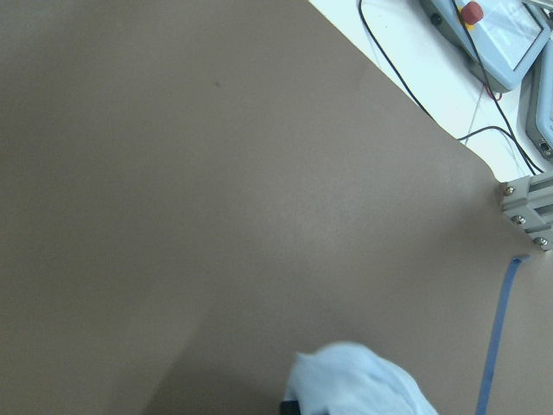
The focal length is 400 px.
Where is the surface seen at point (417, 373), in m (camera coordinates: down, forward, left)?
(0.108, 0.264, -0.093)

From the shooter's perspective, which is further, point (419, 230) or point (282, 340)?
point (419, 230)

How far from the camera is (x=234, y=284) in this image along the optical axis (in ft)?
0.72

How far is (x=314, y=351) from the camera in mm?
233

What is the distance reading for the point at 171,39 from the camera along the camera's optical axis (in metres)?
0.24

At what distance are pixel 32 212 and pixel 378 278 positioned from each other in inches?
8.07

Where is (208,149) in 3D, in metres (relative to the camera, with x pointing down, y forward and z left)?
(-0.036, 0.235, 0.040)

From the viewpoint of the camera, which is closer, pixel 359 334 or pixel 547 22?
pixel 359 334

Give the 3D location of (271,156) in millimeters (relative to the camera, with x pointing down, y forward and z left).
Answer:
(-34, 255, 3)

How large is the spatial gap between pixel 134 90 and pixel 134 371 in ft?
0.48

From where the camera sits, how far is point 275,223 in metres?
0.24

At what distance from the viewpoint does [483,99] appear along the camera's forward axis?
579 millimetres

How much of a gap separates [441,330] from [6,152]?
0.931 ft

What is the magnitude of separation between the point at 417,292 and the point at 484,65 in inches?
16.67

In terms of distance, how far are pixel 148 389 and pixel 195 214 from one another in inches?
3.51

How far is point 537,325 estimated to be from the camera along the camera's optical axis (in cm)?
33.8

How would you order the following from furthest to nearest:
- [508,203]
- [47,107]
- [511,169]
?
1. [511,169]
2. [508,203]
3. [47,107]

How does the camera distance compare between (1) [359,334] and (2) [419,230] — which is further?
(2) [419,230]

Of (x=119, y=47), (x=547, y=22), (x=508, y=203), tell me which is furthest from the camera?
(x=547, y=22)

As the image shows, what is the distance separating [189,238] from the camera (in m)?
0.22

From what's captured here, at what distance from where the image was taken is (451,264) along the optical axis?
1.008 ft

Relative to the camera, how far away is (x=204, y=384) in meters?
0.20

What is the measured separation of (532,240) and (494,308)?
0.291 feet
